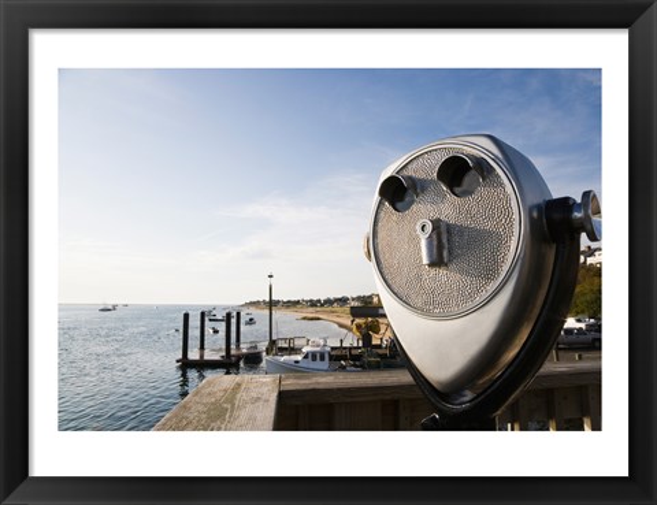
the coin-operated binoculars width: 0.387m
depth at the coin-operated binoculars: 1.195m
